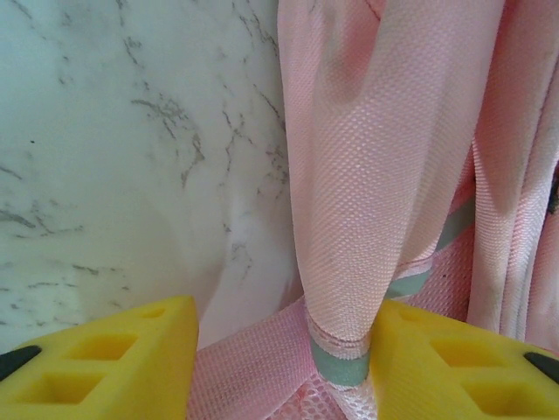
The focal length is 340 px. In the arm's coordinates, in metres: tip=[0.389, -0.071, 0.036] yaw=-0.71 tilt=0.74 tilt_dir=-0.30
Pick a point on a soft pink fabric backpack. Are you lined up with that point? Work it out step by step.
Soft pink fabric backpack: pixel (422, 102)
Where the gripper would land if lowered vertically: (281, 315)
Gap right in the picture ≈ 0.011 m
Gap up in the picture ≈ 0.055 m
Picture right, in the arm's axes = (cos(yaw), sin(yaw)) = (cos(-0.71), sin(-0.71)) = (0.758, -0.652)
Picture up, in the arm's axes = (-sin(yaw), cos(yaw)) = (0.652, 0.758)
Move = gap right × picture right + gap up × picture up = 0.011 × (0.758, -0.652) + 0.055 × (0.652, 0.758) = (0.044, 0.035) m
New position = tip + move = (0.389, -0.071) + (0.044, 0.035) = (0.433, -0.036) m
Distance to move = √(0.044² + 0.035²) = 0.056 m
Lined up (within 0.02 m)? 0.056 ≥ 0.02, so no
